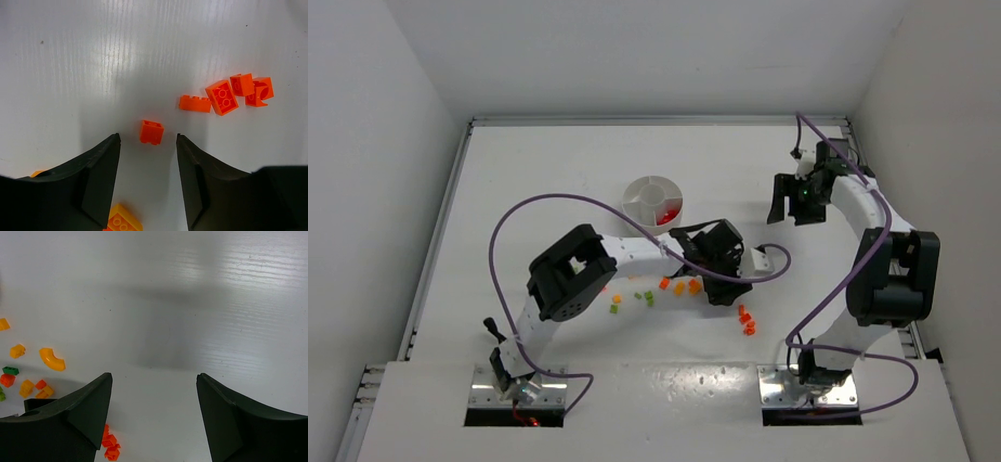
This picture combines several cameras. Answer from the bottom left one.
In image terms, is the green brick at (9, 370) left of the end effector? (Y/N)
Y

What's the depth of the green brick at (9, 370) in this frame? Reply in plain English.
Its depth is about 0.310 m.

